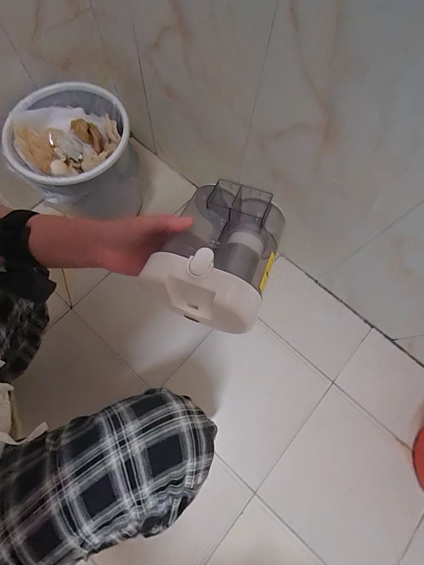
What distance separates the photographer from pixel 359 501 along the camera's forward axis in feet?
1.962

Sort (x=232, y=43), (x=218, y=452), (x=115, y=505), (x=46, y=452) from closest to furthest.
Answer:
(x=115, y=505) < (x=46, y=452) < (x=232, y=43) < (x=218, y=452)

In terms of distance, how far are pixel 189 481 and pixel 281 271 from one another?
616mm

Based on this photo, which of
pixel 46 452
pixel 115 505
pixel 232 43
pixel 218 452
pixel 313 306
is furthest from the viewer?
pixel 313 306

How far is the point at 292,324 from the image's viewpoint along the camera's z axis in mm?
853

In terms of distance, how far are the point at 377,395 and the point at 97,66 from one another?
1050mm

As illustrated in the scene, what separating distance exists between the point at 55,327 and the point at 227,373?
0.437m

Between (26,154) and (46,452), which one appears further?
(26,154)

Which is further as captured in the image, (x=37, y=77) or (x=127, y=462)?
(x=37, y=77)

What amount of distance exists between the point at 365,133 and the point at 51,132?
1.910 feet

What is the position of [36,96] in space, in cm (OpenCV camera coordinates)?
(-34.4, -36.5, 55.7)

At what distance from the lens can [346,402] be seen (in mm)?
672

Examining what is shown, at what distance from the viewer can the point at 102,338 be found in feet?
2.339

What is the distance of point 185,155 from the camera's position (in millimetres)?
743

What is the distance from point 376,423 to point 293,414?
0.616 ft

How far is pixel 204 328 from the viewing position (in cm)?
70.1

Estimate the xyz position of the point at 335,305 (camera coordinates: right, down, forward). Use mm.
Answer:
(334, 63, 768)

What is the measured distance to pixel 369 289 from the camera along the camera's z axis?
655 millimetres

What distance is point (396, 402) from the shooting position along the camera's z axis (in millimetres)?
720

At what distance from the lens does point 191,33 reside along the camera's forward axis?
44.1 cm

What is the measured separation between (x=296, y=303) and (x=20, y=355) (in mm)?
685

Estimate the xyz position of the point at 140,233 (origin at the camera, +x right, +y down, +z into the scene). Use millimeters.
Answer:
(-75, -52, 299)
